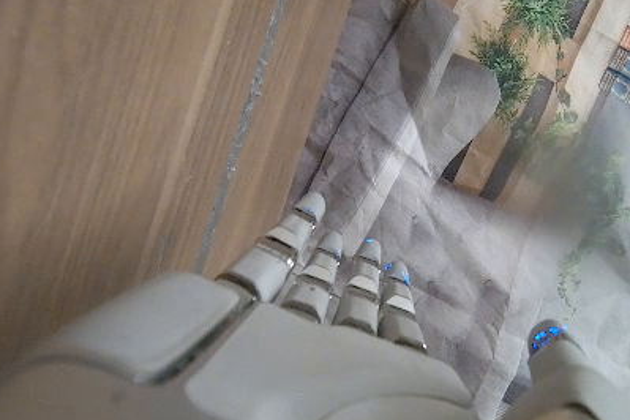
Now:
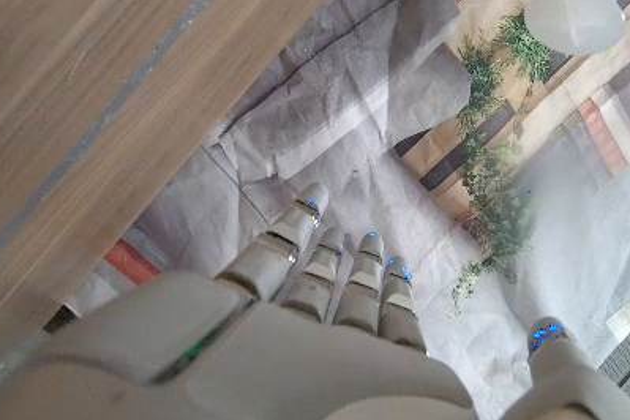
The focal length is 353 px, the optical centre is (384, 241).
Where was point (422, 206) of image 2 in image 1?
[492, 219]
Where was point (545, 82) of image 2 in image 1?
[573, 37]
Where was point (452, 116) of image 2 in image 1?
[489, 117]
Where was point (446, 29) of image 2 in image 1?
[451, 39]
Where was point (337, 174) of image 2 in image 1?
[398, 228]
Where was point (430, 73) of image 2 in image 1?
[451, 89]
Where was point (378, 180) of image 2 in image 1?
[439, 215]
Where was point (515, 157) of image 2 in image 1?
[572, 125]
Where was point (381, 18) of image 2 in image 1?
[384, 62]
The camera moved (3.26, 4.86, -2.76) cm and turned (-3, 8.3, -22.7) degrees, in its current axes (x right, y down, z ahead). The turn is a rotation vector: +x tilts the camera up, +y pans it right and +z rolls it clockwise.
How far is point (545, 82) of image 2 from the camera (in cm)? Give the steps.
Match in image 1: (573, 37)
Lens distortion: small, but non-square pixels can throw off triangulation
Estimated depth: about 60.7 cm
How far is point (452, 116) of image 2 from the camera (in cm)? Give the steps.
Match in image 1: (489, 117)
Lens distortion: small, but non-square pixels can throw off triangulation
Estimated depth: about 59.4 cm
